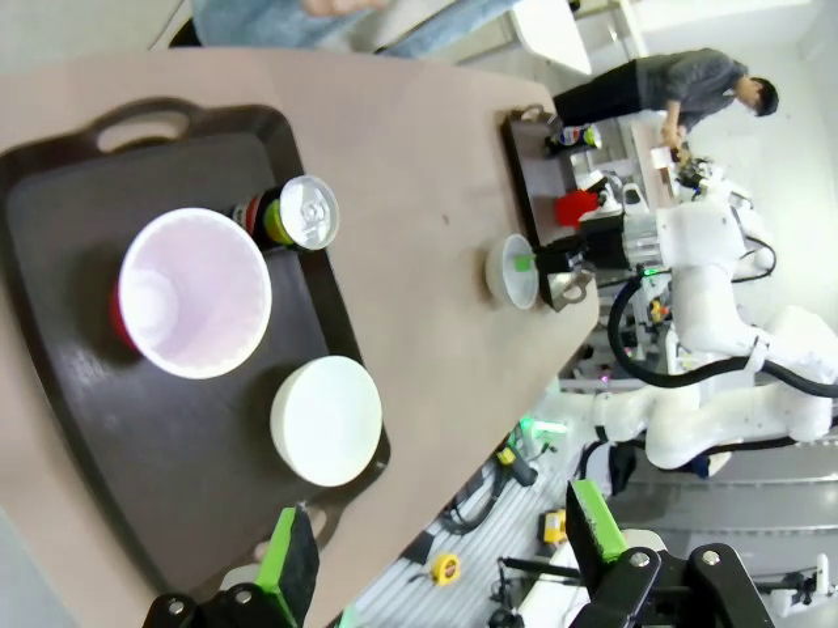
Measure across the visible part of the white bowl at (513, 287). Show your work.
Actual size ~ 10.7 cm
Opposite edges: (503, 239), (519, 308)
Size in the image = sqrt((519 - 503)**2 + (308 - 239)**2) = 71 px
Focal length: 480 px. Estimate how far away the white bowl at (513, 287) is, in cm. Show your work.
Depth = focal length * actual size / size in the image = 480 * 10.7 / 71 = 72.3 cm
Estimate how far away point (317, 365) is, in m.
0.384
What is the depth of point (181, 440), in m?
0.336
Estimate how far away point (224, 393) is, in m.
0.371
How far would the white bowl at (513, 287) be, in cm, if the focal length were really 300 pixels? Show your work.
Depth = focal length * actual size / size in the image = 300 * 10.7 / 71 = 45.2 cm
